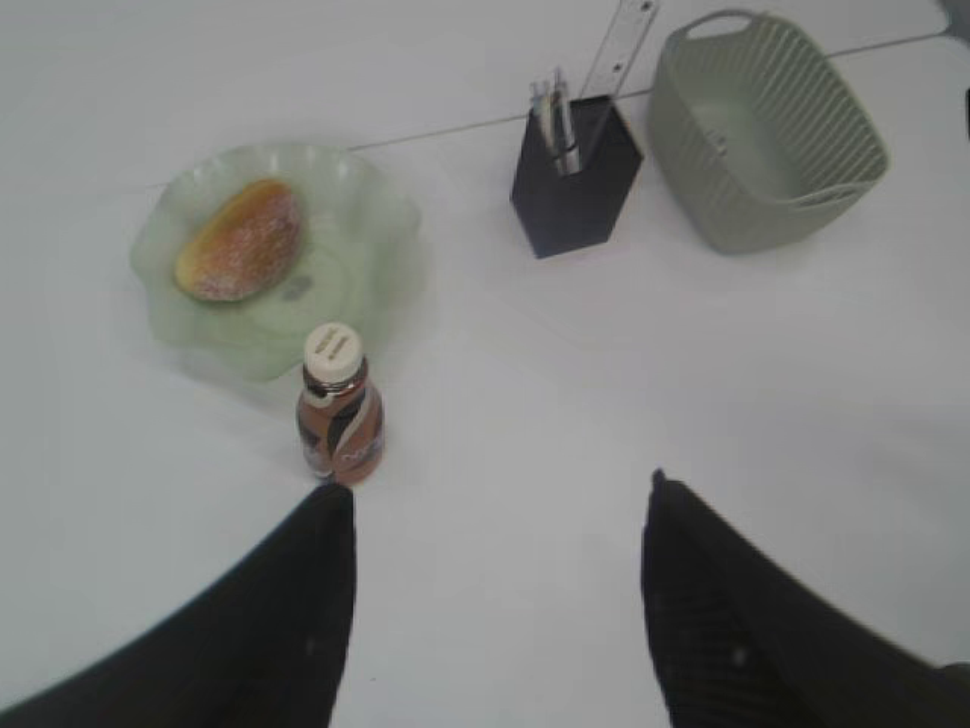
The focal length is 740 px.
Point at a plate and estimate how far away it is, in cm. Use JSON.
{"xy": [355, 272], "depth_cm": 63.3}
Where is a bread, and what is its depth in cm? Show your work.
Pixel: (247, 246)
Endpoints: (199, 298), (294, 196)
Apparent size = sqrt((294 - 199)^2 + (298 - 196)^2) = 139 px
Physical size ≈ 10.9 cm
Depth = focal length * physical size / apparent size = 740 * 10.9 / 139 = 58.0 cm
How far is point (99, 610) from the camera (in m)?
0.490
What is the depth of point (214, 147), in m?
0.678
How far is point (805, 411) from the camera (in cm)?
61.9
